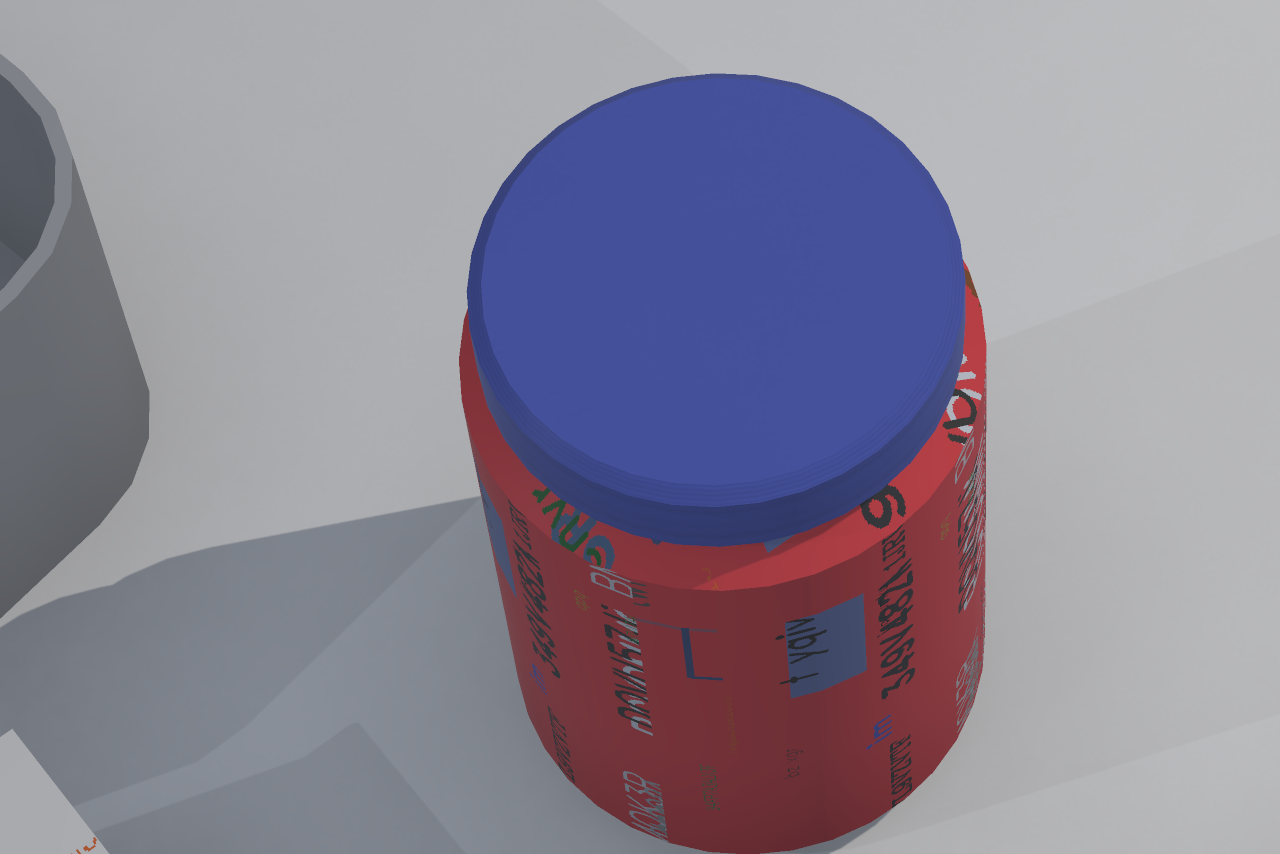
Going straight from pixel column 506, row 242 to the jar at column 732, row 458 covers 0.04 metres.
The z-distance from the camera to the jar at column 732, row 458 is 0.58 metres.
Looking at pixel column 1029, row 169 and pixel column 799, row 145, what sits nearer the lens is pixel column 799, row 145.
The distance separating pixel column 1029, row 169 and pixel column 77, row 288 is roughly 0.16 metres.
